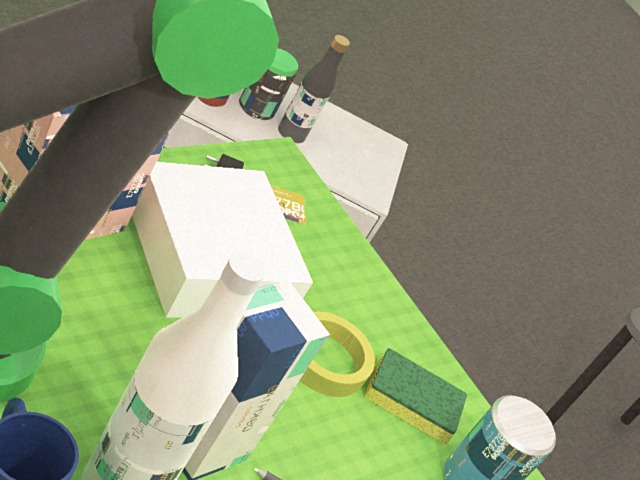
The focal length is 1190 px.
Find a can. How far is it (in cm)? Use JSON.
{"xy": [503, 443], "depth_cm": 118.6}
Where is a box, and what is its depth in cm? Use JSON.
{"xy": [208, 229], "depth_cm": 128.0}
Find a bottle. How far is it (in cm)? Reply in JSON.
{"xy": [178, 384], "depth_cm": 93.5}
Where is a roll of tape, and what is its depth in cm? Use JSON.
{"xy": [355, 349], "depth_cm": 132.5}
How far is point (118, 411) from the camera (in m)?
0.998
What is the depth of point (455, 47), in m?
3.913
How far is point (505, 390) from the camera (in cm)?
279.6
